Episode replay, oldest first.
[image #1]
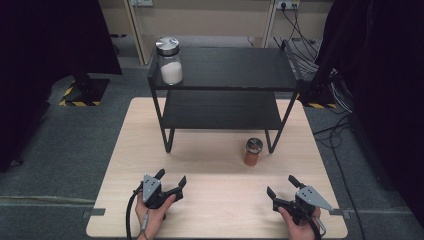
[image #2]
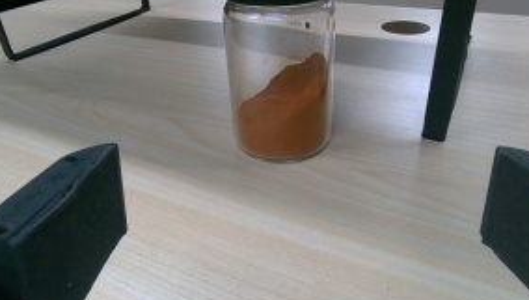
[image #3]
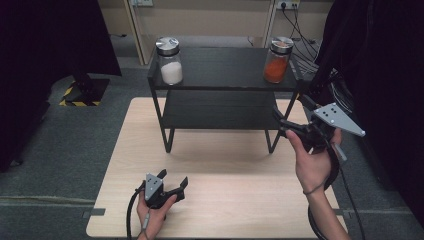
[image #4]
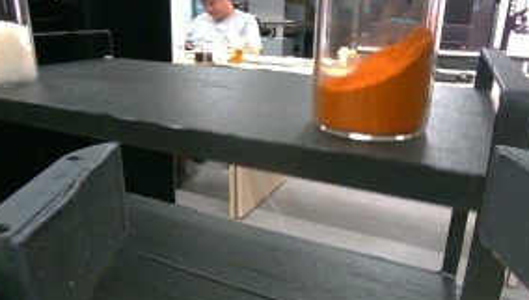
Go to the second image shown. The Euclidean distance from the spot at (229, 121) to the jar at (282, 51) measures 10 cm.
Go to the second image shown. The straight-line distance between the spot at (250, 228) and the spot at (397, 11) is 46 cm.
